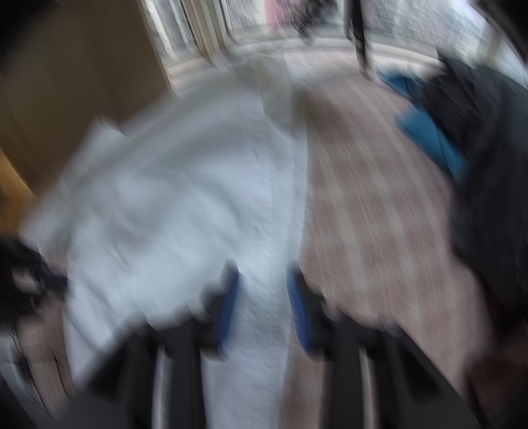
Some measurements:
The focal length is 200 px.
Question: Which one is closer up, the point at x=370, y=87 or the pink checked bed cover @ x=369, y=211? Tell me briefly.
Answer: the pink checked bed cover @ x=369, y=211

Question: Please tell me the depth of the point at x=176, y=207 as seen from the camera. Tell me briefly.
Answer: It's roughly 155 millimeters from the lens.

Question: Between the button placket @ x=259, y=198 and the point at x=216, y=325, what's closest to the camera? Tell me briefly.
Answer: Closer: the point at x=216, y=325

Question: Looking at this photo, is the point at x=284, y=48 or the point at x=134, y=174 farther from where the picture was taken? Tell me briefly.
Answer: I'd go with the point at x=284, y=48.

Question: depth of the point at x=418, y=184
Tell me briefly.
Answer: 146 millimeters from the camera.

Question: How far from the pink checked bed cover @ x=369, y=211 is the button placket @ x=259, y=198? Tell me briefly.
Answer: I'd say 87 millimeters.

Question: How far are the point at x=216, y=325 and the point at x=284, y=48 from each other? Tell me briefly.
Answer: My estimate is 429 millimeters.

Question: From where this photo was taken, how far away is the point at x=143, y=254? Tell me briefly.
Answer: Looks like 144 millimeters.

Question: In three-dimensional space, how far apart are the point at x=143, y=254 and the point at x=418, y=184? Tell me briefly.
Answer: About 251 millimeters.

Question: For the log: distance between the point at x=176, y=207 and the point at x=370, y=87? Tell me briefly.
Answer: They're about 286 millimeters apart.

